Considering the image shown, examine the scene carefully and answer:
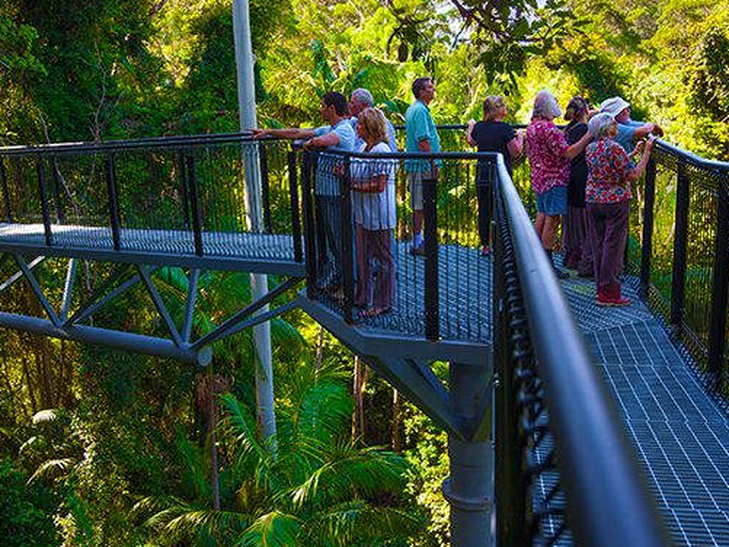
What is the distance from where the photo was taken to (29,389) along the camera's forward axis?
2194cm

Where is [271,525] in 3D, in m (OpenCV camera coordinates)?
(-1.19, 3.21, 10.36)

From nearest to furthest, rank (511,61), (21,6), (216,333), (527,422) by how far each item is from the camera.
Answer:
(527,422)
(511,61)
(216,333)
(21,6)

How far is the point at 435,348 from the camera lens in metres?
5.78

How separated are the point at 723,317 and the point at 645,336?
1.03m

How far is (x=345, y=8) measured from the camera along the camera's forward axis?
29198mm

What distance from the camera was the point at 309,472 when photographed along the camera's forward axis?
41.5ft

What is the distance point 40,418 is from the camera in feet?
56.2

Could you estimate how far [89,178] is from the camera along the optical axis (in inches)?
400

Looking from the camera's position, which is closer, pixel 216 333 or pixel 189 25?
pixel 216 333

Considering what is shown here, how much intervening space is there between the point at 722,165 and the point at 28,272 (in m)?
9.39

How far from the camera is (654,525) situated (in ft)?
1.72

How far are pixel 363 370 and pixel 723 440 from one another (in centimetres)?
1895

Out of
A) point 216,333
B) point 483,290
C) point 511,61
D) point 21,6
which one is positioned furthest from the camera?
point 21,6

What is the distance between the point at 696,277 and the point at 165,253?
5830 millimetres

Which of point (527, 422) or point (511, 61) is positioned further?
point (511, 61)

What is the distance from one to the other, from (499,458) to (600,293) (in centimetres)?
459

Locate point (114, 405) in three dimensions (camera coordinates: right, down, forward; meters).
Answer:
(-5.33, 2.80, 17.21)

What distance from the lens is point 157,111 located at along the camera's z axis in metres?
18.3

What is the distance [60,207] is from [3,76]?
569 cm

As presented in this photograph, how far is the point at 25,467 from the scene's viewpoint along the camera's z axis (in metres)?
18.3

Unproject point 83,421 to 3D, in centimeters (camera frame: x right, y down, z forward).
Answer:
(-587, 309, 1687)

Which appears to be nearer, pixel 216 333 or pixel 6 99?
pixel 216 333
